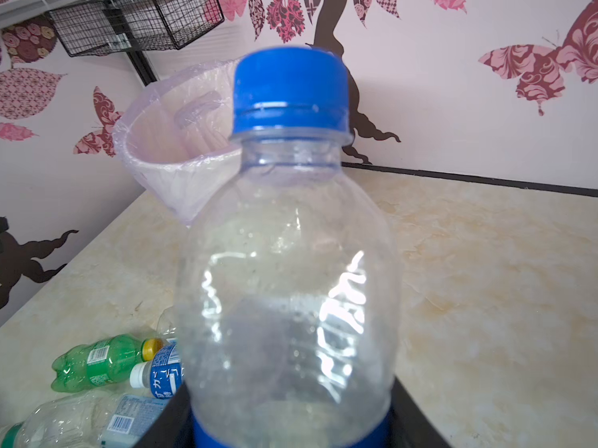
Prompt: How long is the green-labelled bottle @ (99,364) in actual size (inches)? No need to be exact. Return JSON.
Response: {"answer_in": 6}

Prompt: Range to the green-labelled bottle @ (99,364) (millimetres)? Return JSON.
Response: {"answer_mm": 390}

